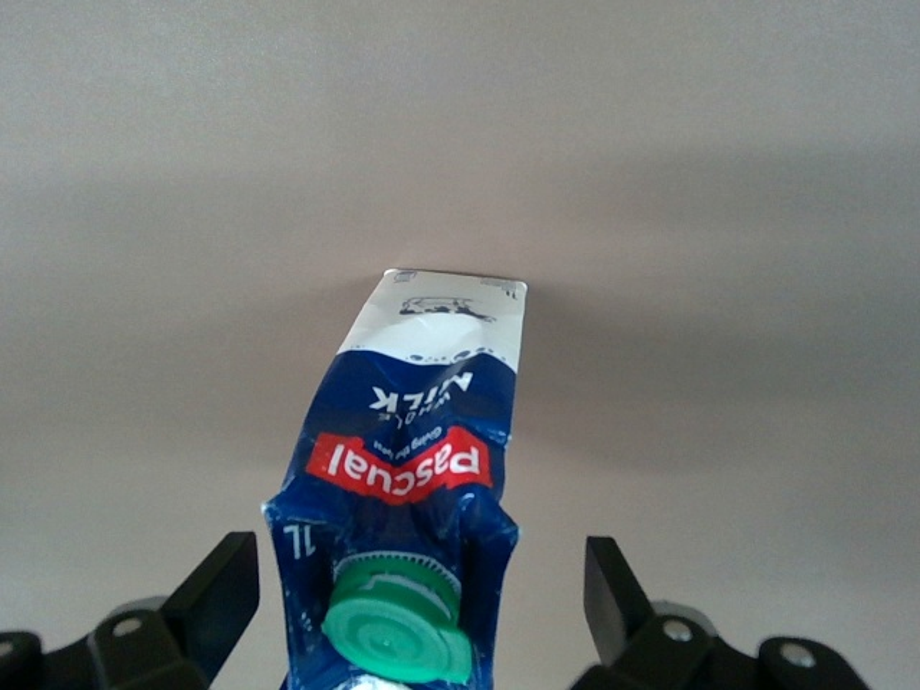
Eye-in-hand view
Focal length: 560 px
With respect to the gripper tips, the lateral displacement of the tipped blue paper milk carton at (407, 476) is 0.004 metres to the left.
